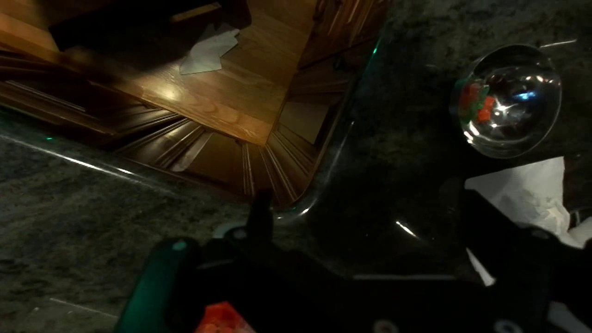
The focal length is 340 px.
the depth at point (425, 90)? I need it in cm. Roughly 41.5 centimeters from the viewpoint.
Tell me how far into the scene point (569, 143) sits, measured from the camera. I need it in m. Roughly 0.465 meters.
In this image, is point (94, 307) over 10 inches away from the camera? yes
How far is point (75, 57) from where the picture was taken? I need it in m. Point (75, 57) sits about 1.151 meters away.
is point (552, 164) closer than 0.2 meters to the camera no
